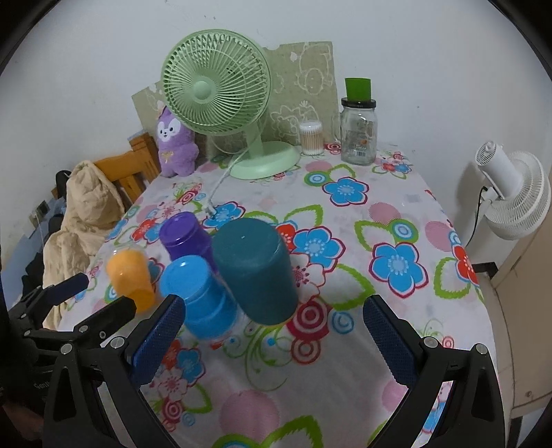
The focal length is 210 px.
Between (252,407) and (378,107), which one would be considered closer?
(252,407)

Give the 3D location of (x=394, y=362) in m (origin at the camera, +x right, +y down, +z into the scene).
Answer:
(0.051, 0.055, 0.069)

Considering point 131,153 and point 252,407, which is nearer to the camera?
point 252,407

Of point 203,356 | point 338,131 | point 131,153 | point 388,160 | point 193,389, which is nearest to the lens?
point 193,389

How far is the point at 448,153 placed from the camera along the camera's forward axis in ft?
1.48

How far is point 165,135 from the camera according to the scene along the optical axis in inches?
18.43

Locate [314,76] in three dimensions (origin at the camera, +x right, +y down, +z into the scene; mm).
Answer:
(97, -385, 401)

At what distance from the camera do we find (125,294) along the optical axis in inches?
8.31

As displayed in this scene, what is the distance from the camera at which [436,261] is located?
0.22m

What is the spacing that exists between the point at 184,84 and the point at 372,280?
0.42m

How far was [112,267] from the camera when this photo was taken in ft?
0.76

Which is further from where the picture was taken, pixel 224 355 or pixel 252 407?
pixel 224 355

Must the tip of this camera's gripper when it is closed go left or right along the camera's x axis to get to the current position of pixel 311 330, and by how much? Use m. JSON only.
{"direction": "right", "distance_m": 0.037}

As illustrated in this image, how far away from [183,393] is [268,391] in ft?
0.31

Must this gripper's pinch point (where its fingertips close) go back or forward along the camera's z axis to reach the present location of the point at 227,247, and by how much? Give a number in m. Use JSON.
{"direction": "forward", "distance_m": 0.026}

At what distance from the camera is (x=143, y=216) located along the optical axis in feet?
1.40

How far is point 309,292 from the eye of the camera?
0.765 feet

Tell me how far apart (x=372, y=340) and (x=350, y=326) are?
0.093 ft

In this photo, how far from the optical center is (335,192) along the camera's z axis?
1.170 feet

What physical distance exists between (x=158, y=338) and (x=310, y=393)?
5.99 inches

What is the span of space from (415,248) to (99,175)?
0.99 metres

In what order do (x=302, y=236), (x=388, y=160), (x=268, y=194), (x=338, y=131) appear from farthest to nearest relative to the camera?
(x=338, y=131), (x=388, y=160), (x=268, y=194), (x=302, y=236)

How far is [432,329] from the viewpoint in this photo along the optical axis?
165 millimetres

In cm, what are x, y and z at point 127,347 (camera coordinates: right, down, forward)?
(-5.8, 4.4, 6.0)

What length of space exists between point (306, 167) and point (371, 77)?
301 millimetres

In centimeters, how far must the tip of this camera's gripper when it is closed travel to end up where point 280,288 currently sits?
4.0

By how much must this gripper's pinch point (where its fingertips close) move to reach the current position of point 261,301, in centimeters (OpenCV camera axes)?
(-1.2, 1.7, 4.1)
